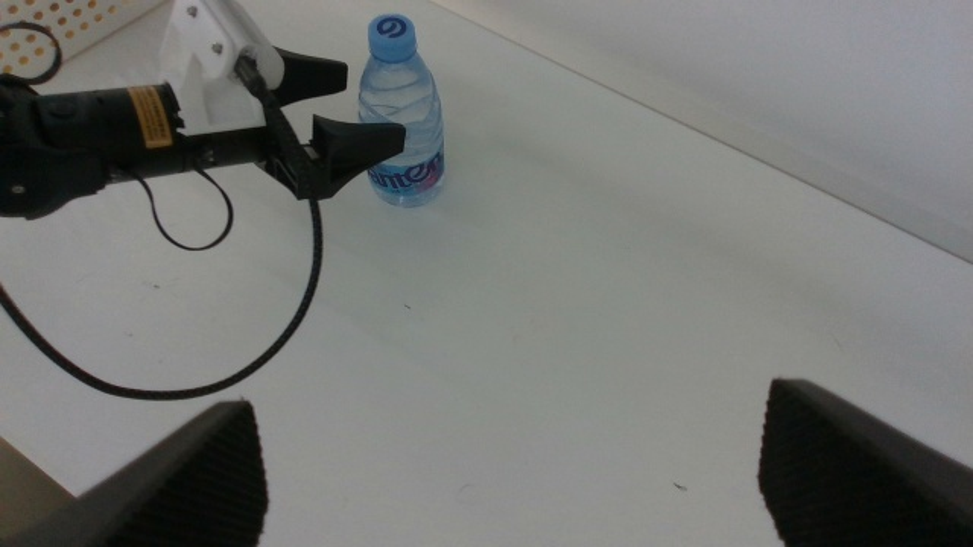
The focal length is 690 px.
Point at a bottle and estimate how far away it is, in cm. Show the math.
Location: (400, 96)
Endpoints: (359, 116), (440, 104)
Apparent size = √((440 − 359)² + (116 − 104)²) = 82 px
Actual size ≈ 6.3 cm
Depth = focal length × actual size ÷ apparent size = 690 × 6.3 ÷ 82 = 53.0 cm
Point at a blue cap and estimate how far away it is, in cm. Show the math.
Location: (389, 29)
Endpoints: (368, 37), (415, 37)
Apparent size = 415 − 368 = 47 px
Actual size ≈ 3.2 cm
Depth = focal length × actual size ÷ apparent size = 690 × 3.2 ÷ 47 = 47.0 cm
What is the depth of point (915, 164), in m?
0.63
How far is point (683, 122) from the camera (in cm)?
71.4
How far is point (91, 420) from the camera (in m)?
0.48
